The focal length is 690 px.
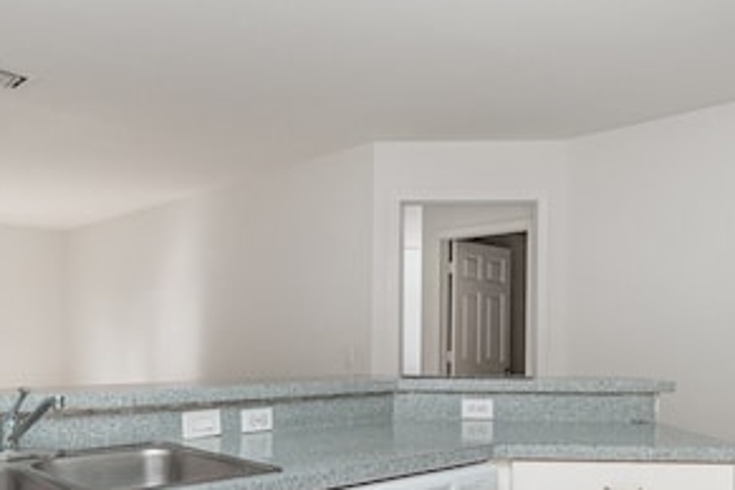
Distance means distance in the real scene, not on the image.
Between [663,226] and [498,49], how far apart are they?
1.48m

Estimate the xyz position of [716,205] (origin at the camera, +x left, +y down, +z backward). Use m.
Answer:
(-1.72, -0.17, -3.59)

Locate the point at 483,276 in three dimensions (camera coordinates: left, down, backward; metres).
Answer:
(-0.94, 0.29, -5.72)

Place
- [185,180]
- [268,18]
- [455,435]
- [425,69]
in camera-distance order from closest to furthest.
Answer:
[455,435]
[268,18]
[425,69]
[185,180]

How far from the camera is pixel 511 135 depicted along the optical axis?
13.4 feet

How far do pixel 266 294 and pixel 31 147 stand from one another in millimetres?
1732

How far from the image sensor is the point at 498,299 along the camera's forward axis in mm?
5892

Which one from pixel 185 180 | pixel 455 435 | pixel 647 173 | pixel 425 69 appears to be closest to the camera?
pixel 455 435

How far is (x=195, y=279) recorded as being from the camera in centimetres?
552

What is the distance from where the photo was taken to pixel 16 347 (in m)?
6.86

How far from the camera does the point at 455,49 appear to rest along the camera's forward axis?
2.91 m

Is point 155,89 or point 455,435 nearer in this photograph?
point 455,435

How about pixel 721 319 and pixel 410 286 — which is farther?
pixel 410 286

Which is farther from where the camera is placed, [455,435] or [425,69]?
[425,69]

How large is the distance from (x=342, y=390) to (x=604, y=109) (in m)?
2.24

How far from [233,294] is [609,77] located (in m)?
3.01

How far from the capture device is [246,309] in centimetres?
500

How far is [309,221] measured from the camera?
457 cm

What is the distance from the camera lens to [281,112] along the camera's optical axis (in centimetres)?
365

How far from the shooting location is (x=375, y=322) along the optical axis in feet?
13.3

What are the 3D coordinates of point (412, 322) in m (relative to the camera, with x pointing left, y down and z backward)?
(-0.28, 0.51, -4.36)

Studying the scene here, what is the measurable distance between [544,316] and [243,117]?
204 cm

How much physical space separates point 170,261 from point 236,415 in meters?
4.06
